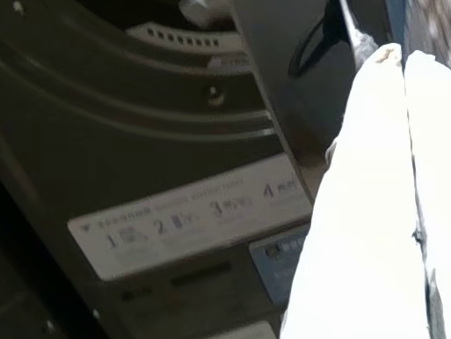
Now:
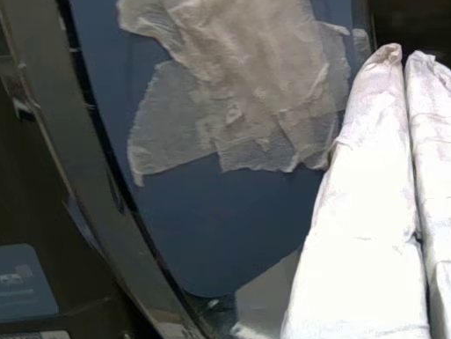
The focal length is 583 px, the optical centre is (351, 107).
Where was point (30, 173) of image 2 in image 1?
out of view
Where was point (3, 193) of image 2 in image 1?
out of view
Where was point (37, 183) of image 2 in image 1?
out of view
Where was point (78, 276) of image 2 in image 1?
out of view
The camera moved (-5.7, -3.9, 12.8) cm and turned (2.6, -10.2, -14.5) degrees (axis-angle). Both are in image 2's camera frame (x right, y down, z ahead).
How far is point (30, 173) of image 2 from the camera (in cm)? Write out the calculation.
Match in image 1: out of view, so can't triangulate
Depth ≈ 55.3 cm
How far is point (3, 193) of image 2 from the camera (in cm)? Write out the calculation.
Match in image 1: out of view, so can't triangulate
Depth ≈ 55.8 cm
